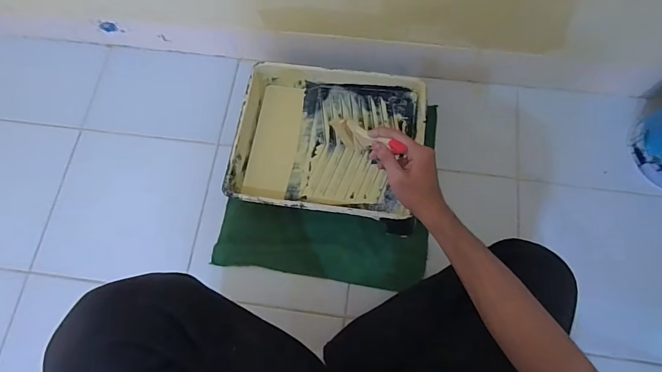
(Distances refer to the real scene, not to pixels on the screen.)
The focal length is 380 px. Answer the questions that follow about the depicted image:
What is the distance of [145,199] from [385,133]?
59.5cm

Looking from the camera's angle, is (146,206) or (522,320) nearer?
(522,320)

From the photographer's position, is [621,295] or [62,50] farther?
[62,50]

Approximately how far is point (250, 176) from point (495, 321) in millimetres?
492

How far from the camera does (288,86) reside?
2.600ft

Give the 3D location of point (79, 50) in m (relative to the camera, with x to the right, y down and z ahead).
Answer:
(-0.554, -0.299, 0.847)

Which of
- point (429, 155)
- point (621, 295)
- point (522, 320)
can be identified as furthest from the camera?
point (621, 295)

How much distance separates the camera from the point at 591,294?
2.545ft

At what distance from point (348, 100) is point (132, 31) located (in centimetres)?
47.6

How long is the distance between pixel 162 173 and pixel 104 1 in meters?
0.36

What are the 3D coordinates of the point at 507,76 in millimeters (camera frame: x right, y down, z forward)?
(352, -218, 767)

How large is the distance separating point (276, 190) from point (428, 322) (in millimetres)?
358

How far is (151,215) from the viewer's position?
2.824ft

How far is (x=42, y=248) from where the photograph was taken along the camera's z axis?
74.0 centimetres

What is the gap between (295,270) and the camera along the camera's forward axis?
71.7 cm

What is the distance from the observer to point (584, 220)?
81.2 cm

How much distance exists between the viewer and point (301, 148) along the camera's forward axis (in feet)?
2.47

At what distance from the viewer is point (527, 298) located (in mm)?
431

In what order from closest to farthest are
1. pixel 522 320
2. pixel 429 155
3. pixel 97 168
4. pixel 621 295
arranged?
pixel 522 320 → pixel 429 155 → pixel 621 295 → pixel 97 168

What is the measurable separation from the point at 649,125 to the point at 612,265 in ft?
0.91

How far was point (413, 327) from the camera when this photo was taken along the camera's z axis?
0.56 meters

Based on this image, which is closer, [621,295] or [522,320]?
[522,320]

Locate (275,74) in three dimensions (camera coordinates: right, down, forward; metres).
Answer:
(-0.114, -0.229, 0.790)
